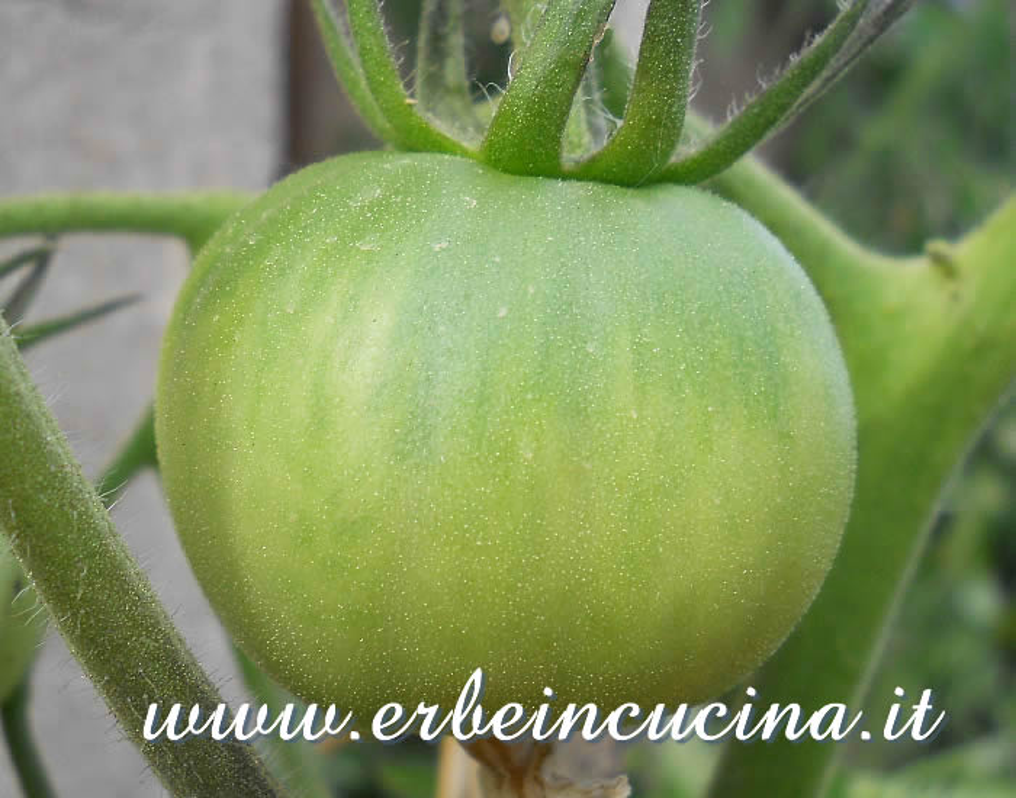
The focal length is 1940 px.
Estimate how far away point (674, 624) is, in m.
0.15
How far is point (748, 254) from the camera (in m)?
0.16
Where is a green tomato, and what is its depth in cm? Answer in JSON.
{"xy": [500, 437], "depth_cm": 14.8}
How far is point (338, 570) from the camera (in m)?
0.15
